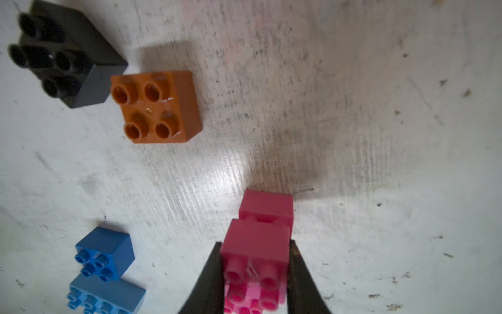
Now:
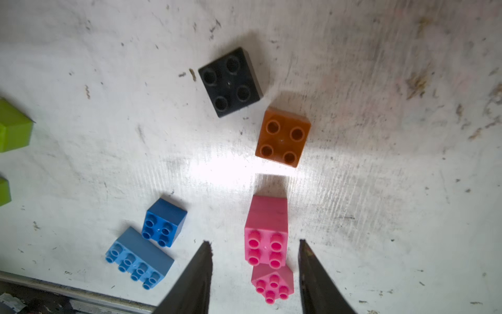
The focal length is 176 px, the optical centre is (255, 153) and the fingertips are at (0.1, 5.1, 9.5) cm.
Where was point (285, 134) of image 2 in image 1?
[142, 100]
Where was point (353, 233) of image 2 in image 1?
[321, 209]
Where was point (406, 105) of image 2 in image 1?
out of view
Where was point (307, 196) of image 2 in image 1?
[242, 176]
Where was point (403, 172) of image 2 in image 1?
[351, 100]
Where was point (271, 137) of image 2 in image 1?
[128, 110]
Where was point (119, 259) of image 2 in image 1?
[82, 303]
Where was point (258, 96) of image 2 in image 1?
[93, 60]
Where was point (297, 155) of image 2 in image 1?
[170, 123]
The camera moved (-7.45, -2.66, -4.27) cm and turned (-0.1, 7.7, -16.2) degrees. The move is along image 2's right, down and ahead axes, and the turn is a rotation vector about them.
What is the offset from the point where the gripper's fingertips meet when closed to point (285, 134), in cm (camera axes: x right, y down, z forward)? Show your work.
Match in image 1: (142, 100)
Lens distortion: small
Without the rotation = (142, 100) rotated by (0.1, -7.7, 16.2) degrees = (128, 59)
Parallax in x = 128 - 285 = -157 px
Pixels from centre = 128 - 255 = -127 px
Depth = (focal length * move right - pixels from centre * move ahead) / parallax = (176 * (-7.45) - (-127) * (-4.27)) / (-157) = (-1311.2 - 542.29) / (-157) = -1853.49 / (-157) = 11.8 cm
Right of the camera = (x - centre x) * depth / focal length = (285 - 255) * 11.8 / 176 = 2.0 cm
Down from the camera = (y - centre y) * depth / focal length = (134 - 153) * 11.8 / 176 = -1.3 cm
From the fingertips = (right, down, depth) - fingertips = (2.0, -1.3, 11.8) - (0.1, 5.1, 9.5) = (1.9, -6.4, 2.3) cm
Between the fingers? no
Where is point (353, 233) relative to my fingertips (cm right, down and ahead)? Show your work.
Match in image 1: (321, 209)
Lens distortion: small
Without the rotation = (321, 209) rotated by (0.1, -7.7, 16.2) degrees = (278, 219)
Parallax in x = 278 - 353 = -75 px
Pixels from centre = 278 - 255 = 23 px
Depth = (focal length * move right - pixels from centre * move ahead) / parallax = (176 * (-7.45) - 23 * (-4.27)) / (-75) = (-1311.2 - (-98.21)) / (-75) = -1212.99 / (-75) = 16.2 cm
Right of the camera ≈ 9.1 cm
Down from the camera ≈ 6.8 cm
From the fingertips = (right, down, depth) - fingertips = (9.1, 6.8, 16.2) - (0.1, 5.1, 9.5) = (9.0, 1.7, 6.7) cm
Between the fingers? no
